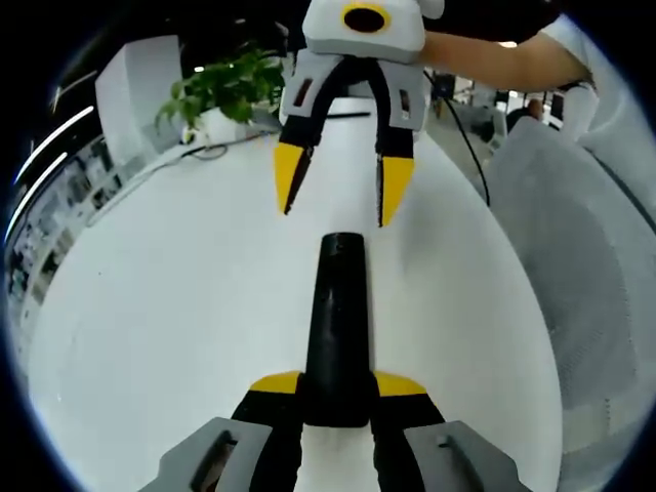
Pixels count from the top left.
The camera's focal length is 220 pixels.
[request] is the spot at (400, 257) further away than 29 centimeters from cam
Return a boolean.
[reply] False
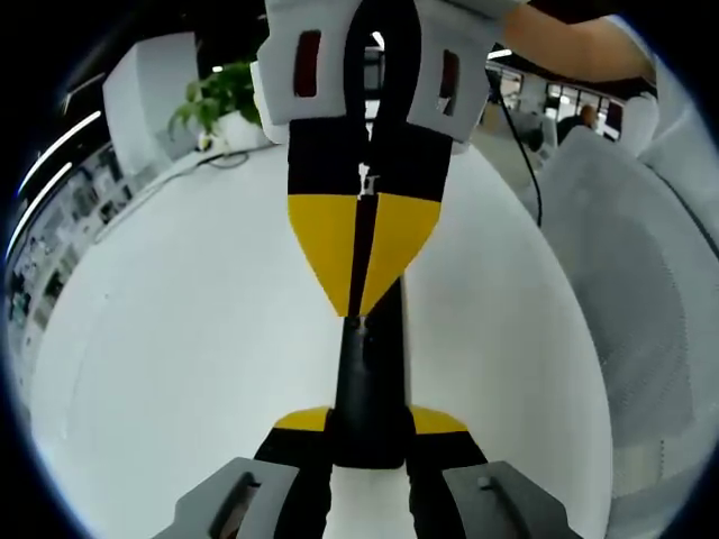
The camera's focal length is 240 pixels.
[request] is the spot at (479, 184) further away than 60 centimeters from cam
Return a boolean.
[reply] False
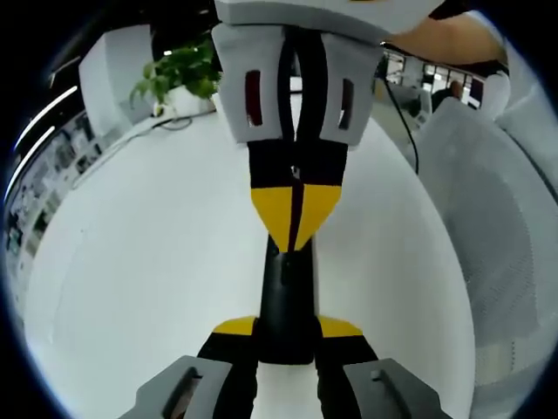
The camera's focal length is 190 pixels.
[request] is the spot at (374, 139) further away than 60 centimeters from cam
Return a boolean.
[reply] False
